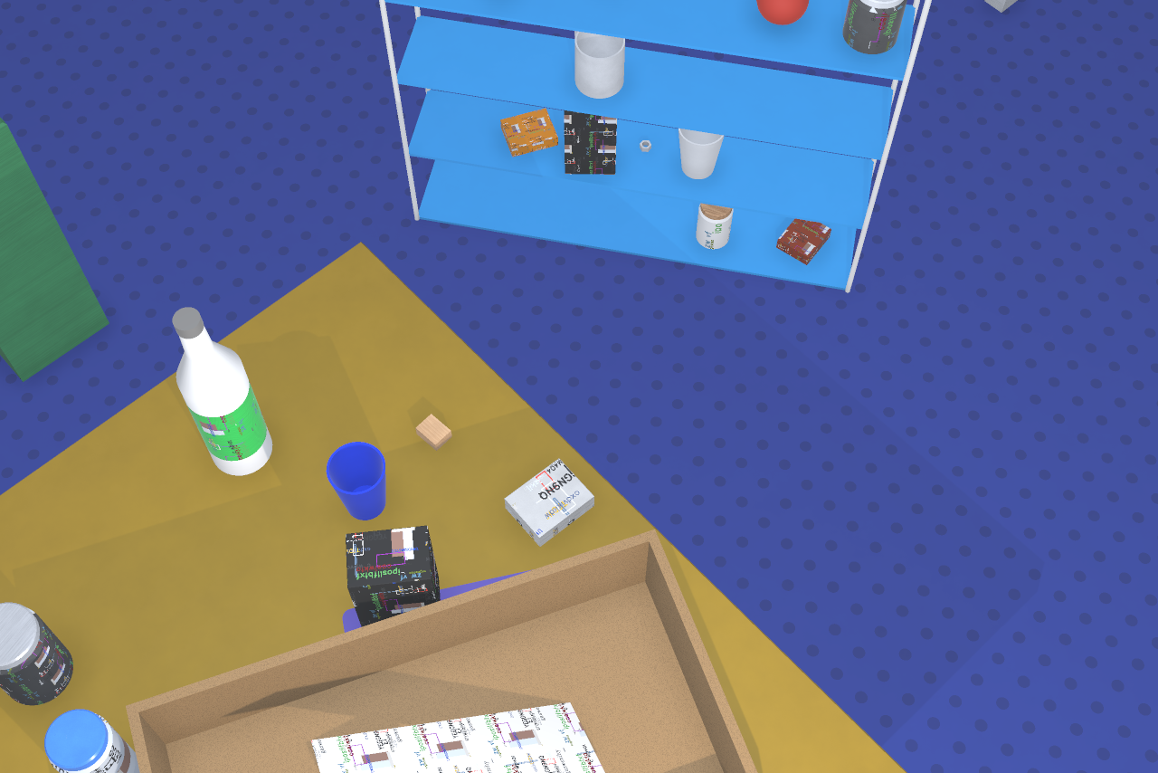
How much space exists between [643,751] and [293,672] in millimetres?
398

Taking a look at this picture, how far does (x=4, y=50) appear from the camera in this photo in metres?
3.176

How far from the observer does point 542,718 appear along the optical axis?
5.448ft

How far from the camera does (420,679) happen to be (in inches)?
67.08

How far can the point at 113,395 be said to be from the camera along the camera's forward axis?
2752 millimetres

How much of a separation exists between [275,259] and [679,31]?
968 millimetres

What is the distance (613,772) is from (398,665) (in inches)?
10.87

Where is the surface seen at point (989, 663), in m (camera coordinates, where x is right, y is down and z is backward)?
(0.688, 0.465, -2.489)

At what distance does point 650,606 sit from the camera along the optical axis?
1747 mm

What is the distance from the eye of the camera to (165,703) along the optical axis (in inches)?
61.84

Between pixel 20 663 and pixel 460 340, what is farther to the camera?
pixel 460 340

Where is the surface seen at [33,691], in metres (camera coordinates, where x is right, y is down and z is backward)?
(-0.607, 0.338, -1.650)

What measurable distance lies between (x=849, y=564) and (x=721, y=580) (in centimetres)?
22.5

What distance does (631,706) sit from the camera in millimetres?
1687

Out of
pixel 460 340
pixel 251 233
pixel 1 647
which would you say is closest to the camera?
pixel 1 647

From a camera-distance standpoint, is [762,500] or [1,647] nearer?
[1,647]

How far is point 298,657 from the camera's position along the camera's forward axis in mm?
1595
